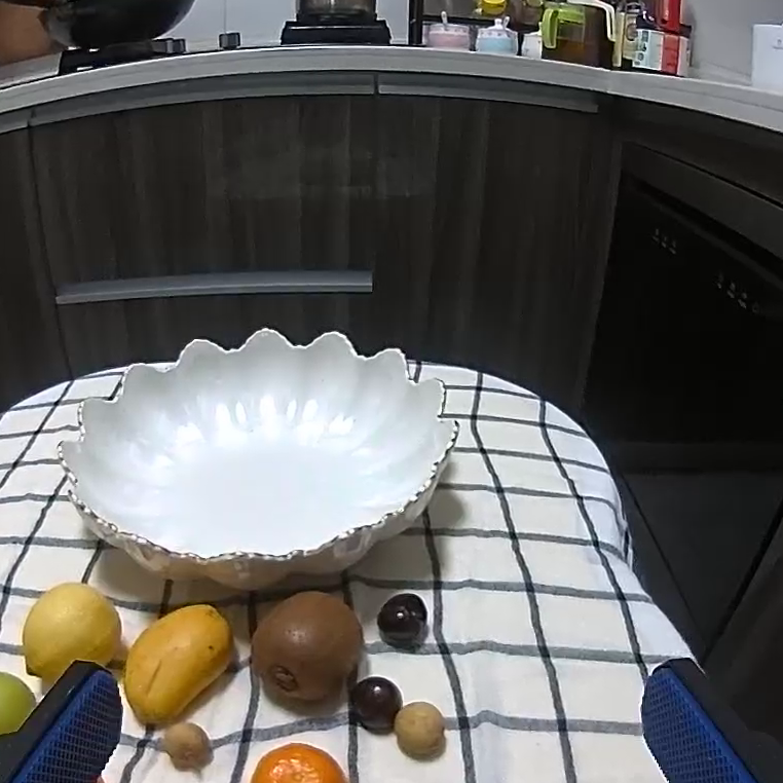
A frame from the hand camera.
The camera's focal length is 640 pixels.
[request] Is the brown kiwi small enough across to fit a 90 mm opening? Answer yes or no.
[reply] Yes.
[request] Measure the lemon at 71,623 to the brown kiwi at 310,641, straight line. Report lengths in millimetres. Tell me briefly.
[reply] Roughly 134 mm.
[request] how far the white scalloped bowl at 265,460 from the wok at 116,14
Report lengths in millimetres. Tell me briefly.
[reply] roughly 1020 mm
